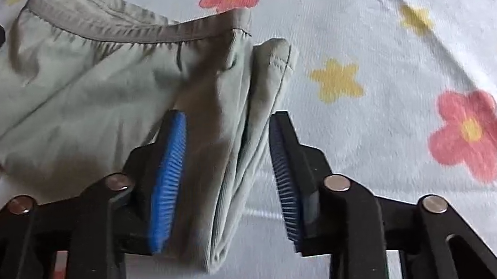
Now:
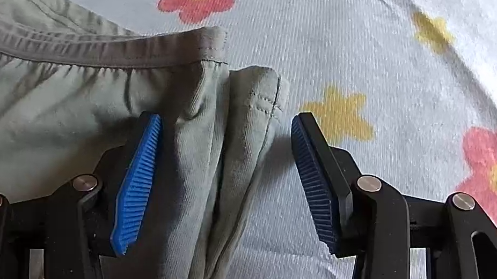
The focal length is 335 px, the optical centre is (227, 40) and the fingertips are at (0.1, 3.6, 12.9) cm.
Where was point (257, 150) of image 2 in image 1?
[274, 94]
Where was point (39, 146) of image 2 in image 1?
[108, 102]
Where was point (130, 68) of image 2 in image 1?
[181, 41]
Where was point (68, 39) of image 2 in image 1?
[127, 27]
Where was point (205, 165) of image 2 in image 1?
[236, 100]
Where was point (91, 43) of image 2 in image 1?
[149, 28]
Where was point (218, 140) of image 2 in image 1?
[245, 85]
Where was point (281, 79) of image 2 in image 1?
[292, 47]
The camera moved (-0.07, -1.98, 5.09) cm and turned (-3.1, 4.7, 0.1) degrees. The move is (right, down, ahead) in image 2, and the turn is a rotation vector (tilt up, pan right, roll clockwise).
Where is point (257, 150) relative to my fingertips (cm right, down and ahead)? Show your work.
Match in image 1: (274, 94)
Lens distortion: small
Without the rotation = (274, 94) rotated by (3.1, -4.7, -0.1) degrees = (246, 75)
Parallax in y = 75 - 150 = -75 px
Pixels from centre = 75 - 40 = 35 px
Depth = (focal length · move down - pixels from centre · move ahead) / parallax = (335 · (-1.98) - 35 · 5.09) / (-75) = (-663.3 - 178.15) / (-75) = -841.45 / (-75) = 11.2 cm
Right of the camera = (x - centre x) · depth / focal length = (257 - 227) · 11.2 / 335 = 1.0 cm
Down from the camera = (y - centre y) · depth / focal length = (150 - 40) · 11.2 / 335 = 3.7 cm
Offset = (right, down, depth) - fingertips = (1.0, 3.7, 11.2) - (0.1, 3.6, 12.9) = (0.9, 0.1, -1.7) cm
Between the fingers? yes
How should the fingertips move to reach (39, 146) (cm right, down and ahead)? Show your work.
Match in image 1: (108, 102)
Lens distortion: too large to triangulate
Estimated depth ≈ 12.8 cm
Right of the camera ≈ -8.4 cm
Down from the camera ≈ 4.8 cm
Offset = (right, down, depth) - fingertips = (-8.4, 4.8, 12.8) - (0.1, 3.6, 12.9) = (-8.5, 1.2, -0.1) cm
Between the fingers? no
